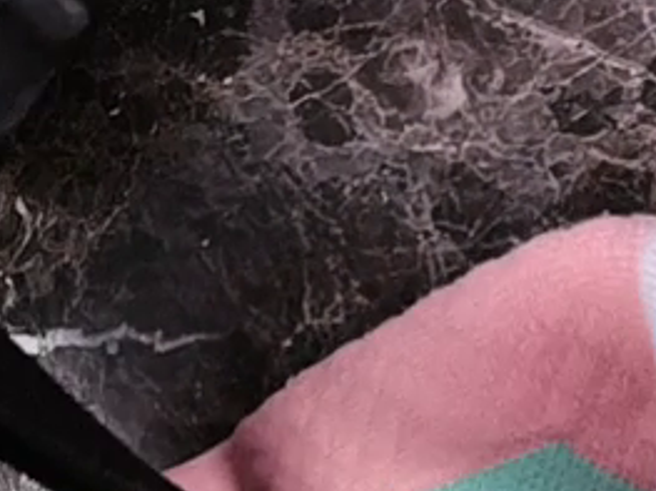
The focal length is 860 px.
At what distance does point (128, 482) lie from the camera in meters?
0.138

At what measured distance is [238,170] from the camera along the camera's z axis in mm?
190

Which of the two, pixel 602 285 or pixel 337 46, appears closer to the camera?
pixel 602 285

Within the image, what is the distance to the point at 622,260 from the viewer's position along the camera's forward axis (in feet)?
0.366

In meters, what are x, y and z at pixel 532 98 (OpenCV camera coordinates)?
(0.037, -0.026, 0.151)

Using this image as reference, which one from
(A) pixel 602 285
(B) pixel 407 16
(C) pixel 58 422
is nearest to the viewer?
(A) pixel 602 285

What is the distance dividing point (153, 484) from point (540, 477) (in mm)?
65

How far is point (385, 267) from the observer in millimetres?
165

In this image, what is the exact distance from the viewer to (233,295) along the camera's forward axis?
18.7 cm

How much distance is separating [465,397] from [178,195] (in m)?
0.097

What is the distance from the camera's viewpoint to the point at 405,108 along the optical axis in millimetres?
166

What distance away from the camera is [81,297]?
21.7cm

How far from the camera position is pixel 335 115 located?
0.576 ft

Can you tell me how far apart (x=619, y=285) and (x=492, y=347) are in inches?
0.90

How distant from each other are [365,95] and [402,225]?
1.12 inches

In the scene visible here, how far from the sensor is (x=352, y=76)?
174 mm

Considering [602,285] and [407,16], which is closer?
[602,285]

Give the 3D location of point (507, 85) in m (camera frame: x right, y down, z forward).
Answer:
(0.033, -0.029, 0.154)

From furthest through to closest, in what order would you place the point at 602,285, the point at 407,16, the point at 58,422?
the point at 407,16
the point at 58,422
the point at 602,285

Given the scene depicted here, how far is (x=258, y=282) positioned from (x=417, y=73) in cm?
5.6

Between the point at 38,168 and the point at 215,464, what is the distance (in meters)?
0.114

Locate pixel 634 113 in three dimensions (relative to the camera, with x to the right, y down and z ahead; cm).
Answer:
(5.3, -2.2, 13.9)
